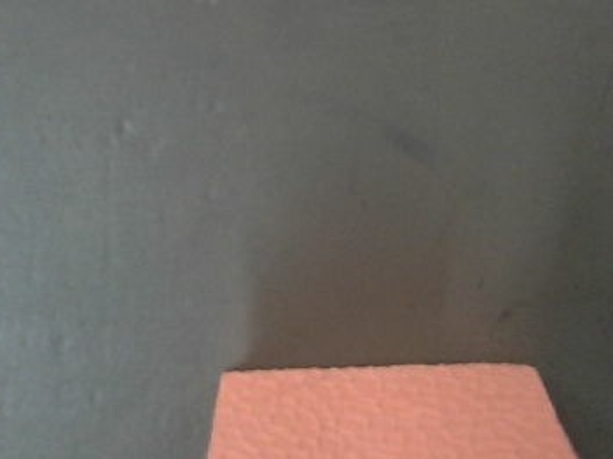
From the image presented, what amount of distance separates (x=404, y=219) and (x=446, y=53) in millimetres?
30

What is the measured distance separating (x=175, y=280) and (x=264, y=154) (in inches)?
1.15

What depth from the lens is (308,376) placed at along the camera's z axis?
0.15m

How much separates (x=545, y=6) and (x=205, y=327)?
0.273ft

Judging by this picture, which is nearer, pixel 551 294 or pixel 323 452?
pixel 323 452

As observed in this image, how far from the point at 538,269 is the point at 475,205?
1.8 cm

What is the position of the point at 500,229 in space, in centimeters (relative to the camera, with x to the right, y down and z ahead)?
(3.5, 0.0, 14.7)

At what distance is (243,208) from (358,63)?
33 millimetres

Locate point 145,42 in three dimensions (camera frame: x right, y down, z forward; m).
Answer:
(-0.027, -0.031, 0.137)

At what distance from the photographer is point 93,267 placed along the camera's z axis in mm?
149

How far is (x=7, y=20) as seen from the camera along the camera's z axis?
5.34 inches

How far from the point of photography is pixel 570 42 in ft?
0.45

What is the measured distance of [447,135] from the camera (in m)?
0.14

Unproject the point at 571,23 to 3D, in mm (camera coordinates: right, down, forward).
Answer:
(45, -35, 135)

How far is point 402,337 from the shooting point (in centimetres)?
15.3

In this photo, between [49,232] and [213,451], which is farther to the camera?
[49,232]

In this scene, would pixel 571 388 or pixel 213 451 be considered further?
pixel 571 388

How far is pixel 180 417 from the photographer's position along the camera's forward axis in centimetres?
15.9

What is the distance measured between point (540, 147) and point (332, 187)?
3.7 cm

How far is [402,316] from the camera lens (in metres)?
0.15

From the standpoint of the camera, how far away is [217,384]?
0.16m
